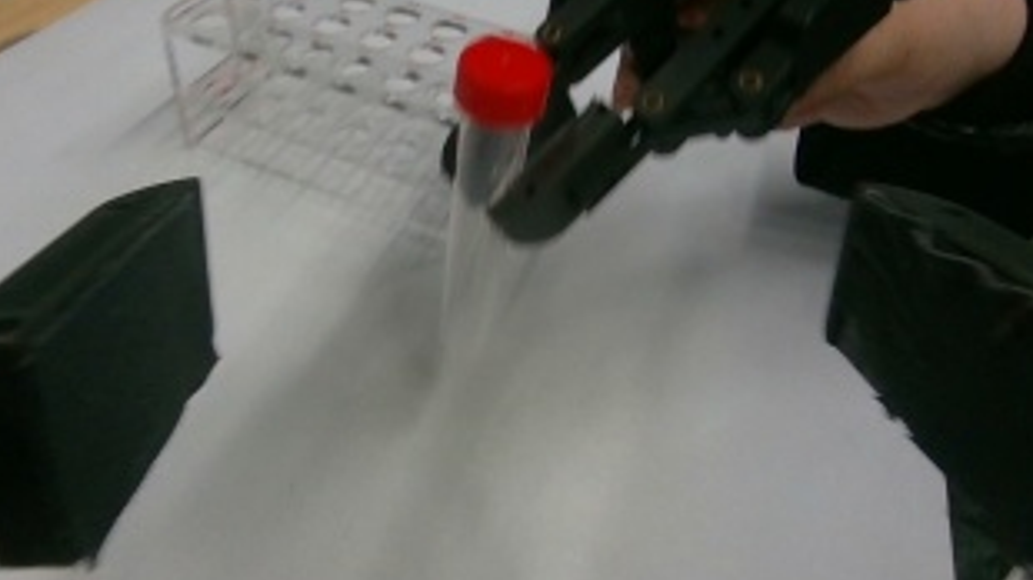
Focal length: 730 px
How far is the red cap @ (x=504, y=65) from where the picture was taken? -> The camera is 15.9 centimetres from the red cap @ (x=504, y=65).
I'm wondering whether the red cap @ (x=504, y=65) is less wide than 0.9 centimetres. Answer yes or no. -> no
